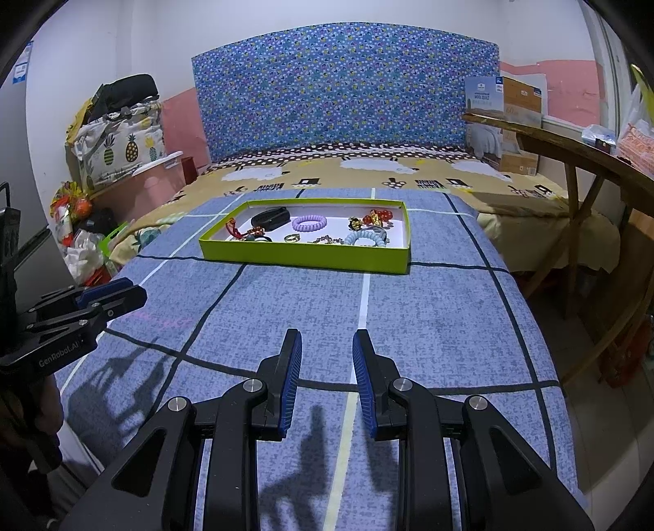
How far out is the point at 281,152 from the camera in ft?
4.50

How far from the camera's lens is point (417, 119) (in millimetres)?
1232

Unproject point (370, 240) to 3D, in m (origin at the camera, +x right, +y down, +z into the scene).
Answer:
(0.061, -0.045, 0.336)

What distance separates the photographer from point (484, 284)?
0.806 feet

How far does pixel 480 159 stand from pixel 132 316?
1.58 m

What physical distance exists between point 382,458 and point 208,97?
72.59 inches

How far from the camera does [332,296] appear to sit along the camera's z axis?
25.6cm

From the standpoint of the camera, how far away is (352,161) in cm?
109.8

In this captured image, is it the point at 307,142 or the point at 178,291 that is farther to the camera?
the point at 307,142

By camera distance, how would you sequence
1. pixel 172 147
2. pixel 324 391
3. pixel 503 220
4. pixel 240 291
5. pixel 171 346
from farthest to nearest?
pixel 172 147 > pixel 503 220 > pixel 240 291 > pixel 171 346 > pixel 324 391

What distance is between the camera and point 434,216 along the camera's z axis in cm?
39.1

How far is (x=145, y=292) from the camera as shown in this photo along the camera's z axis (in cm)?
16.7

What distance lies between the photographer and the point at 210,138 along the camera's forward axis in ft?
4.54

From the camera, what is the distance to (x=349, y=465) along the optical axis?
0.12 metres

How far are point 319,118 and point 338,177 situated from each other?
71.1cm

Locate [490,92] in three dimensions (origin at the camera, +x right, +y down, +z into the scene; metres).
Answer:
(0.832, -0.918, 0.804)

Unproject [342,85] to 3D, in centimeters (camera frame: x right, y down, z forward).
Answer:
(9.8, -109.7, 115.7)

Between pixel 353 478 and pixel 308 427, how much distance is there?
1.85 inches

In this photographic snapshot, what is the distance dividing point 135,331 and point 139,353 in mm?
42

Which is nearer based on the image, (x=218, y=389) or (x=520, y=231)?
(x=218, y=389)

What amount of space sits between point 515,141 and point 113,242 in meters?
1.93

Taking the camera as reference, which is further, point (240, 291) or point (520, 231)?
point (520, 231)

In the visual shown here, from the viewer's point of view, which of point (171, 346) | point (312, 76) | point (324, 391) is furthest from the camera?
point (312, 76)
